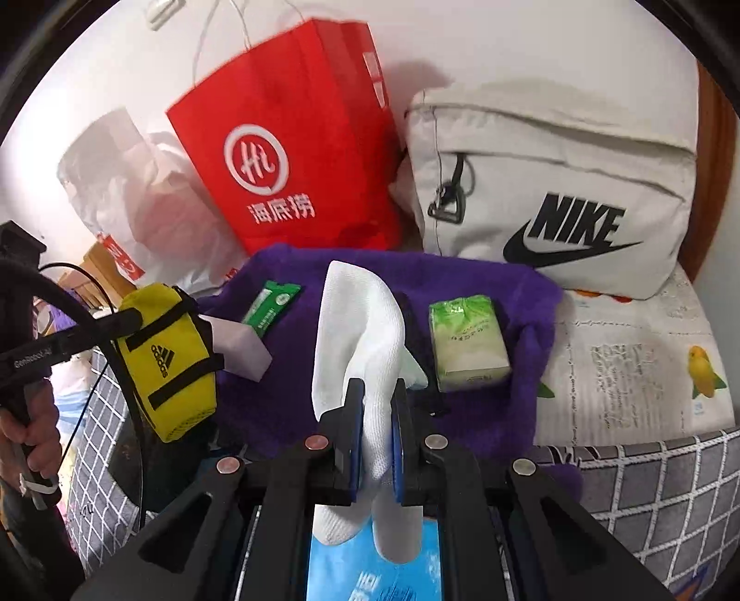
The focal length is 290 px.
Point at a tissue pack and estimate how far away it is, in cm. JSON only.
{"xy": [467, 342], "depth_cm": 20.4}
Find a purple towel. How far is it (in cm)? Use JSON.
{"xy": [518, 294], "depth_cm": 22.0}
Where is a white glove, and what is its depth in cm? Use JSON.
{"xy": [361, 324], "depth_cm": 12.5}
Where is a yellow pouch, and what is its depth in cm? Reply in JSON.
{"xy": [167, 365], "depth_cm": 14.8}
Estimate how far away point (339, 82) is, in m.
0.178
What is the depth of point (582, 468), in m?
0.133
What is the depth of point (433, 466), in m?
0.073
